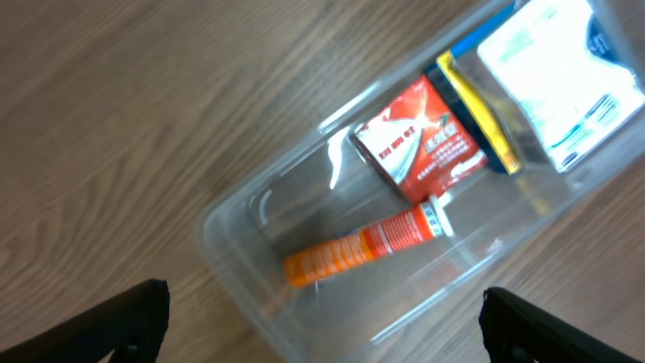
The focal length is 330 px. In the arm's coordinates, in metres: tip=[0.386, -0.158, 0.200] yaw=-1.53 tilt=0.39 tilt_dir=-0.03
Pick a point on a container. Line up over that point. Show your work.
Container: at (318, 193)
Spot straight below the gripper: (315, 204)
Offset right in the image ≈ 0.003 m
Offset up in the image ≈ 0.010 m
Image right, in the arm's axes = (cos(yaw), sin(yaw)) = (cos(-1.53), sin(-1.53)) = (0.041, -0.999)
Image up, in the arm's axes = (-sin(yaw), cos(yaw)) = (0.999, 0.041)
Move = offset right × image right + offset up × image up = 0.003 × (0.041, -0.999) + 0.010 × (0.999, 0.041) = (0.010, -0.003) m
Goal = tip + move = (0.386, -0.158) + (0.010, -0.003) = (0.396, -0.161) m
Distance to move = √(0.010² + (-0.003)²) = 0.010 m
Lined up to begin with (within 0.02 m)? 0.010 < 0.02, so yes
